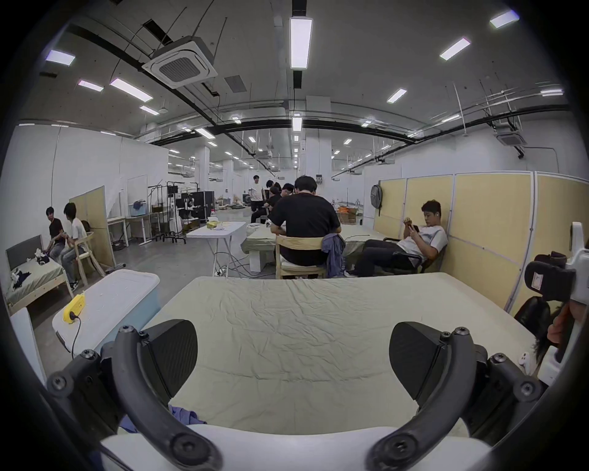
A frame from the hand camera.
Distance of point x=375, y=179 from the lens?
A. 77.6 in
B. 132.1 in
B
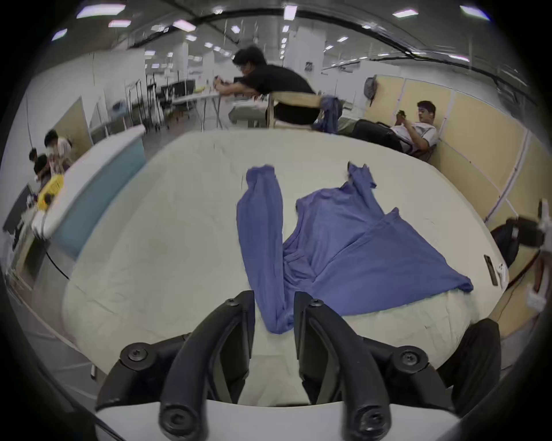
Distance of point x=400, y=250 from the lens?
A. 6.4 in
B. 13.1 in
B
